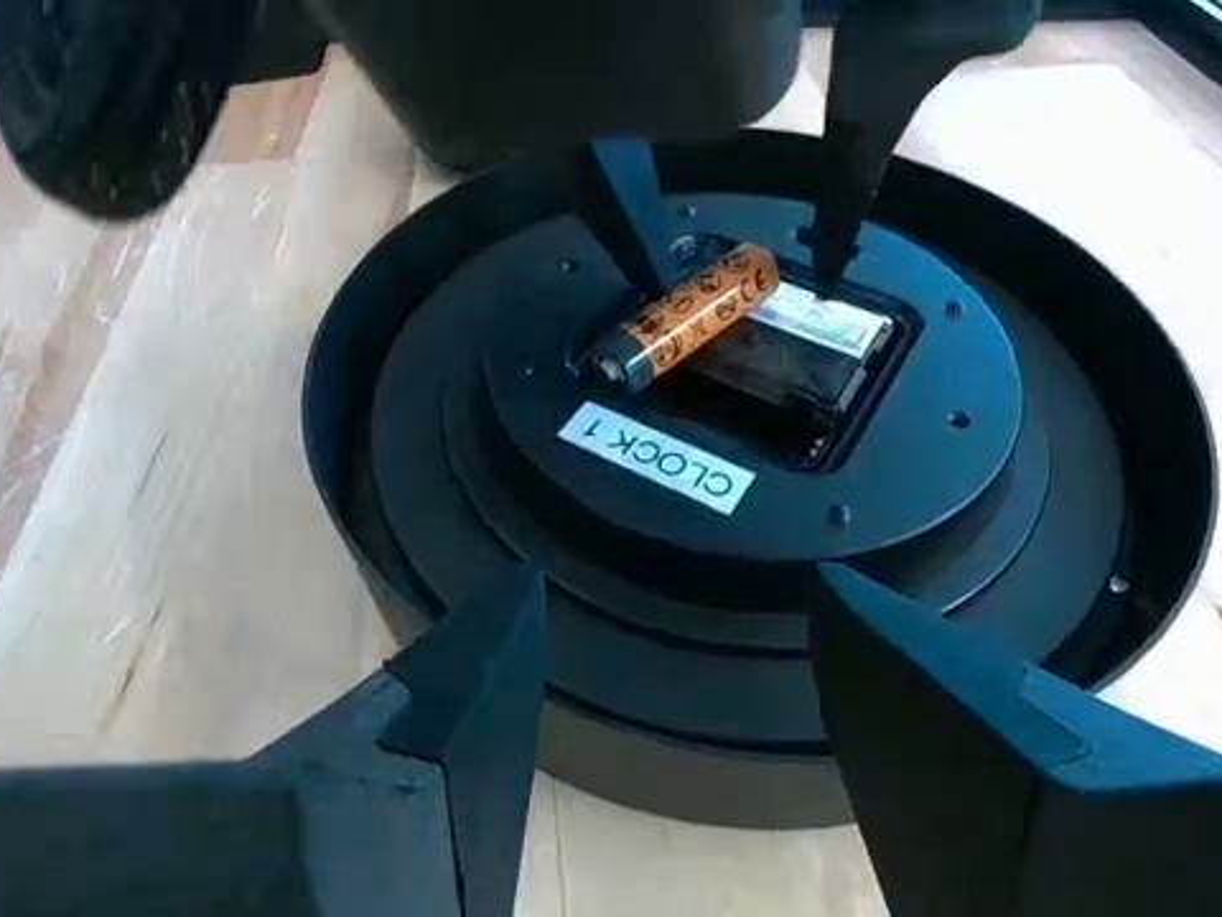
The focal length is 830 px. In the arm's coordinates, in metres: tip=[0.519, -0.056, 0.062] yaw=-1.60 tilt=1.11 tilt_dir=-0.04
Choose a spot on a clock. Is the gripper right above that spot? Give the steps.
Clock: at (757, 485)
Going straight down, the gripper lands at: (666, 761)
Error right in the picture ≈ 0.019 m
Error up in the picture ≈ 0.048 m
Picture right, in the arm's axes = (cos(yaw), sin(yaw)) = (cos(-1.60), sin(-1.60)) = (-0.029, -1.000)
Picture up, in the arm's axes = (-sin(yaw), cos(yaw)) = (1.000, -0.029)
Move = error right × picture right + error up × picture up = 0.019 × (-0.029, -1.000) + 0.048 × (1.000, -0.029) = (0.047, -0.020) m
Target = tip + move = (0.519, -0.056) + (0.047, -0.020) = (0.566, -0.076) m
Length of the move = √(0.047² + (-0.020)²) = 0.051 m
Lined up (within 0.02 m)? 0.051 ≥ 0.02, so no
